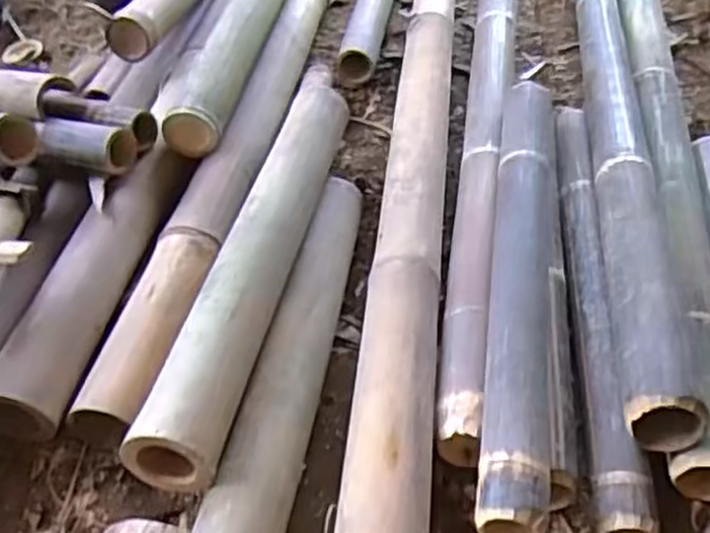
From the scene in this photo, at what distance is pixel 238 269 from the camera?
0.795 metres

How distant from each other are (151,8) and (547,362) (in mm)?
812

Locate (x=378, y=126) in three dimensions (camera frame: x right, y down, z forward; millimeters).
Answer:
(38, -229, 1241)

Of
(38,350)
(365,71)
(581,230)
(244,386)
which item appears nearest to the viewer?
(244,386)

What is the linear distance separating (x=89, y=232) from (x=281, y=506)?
1.431ft

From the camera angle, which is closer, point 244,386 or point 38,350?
point 244,386

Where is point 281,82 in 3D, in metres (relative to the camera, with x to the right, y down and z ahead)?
(-0.118, -0.293, 1.217)

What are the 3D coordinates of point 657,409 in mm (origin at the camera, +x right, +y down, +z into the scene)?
(266, 126, 661)

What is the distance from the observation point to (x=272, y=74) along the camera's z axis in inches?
47.77

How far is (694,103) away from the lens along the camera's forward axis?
1.214 metres

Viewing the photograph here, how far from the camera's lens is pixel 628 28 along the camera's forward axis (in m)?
1.251

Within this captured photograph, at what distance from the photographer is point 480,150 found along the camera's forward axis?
1.043 metres

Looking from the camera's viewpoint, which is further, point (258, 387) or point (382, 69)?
point (382, 69)

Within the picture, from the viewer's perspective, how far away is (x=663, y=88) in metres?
1.122

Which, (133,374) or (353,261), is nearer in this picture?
(133,374)

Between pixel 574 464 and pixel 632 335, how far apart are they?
13.6 centimetres

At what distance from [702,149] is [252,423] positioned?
2.371 feet

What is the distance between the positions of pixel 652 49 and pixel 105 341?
939mm

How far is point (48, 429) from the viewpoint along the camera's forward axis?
0.792m

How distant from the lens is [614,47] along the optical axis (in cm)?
114.6

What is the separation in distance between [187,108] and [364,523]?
61.6 cm

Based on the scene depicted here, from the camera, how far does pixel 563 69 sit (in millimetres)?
1316

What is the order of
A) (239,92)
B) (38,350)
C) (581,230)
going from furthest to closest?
(239,92), (581,230), (38,350)
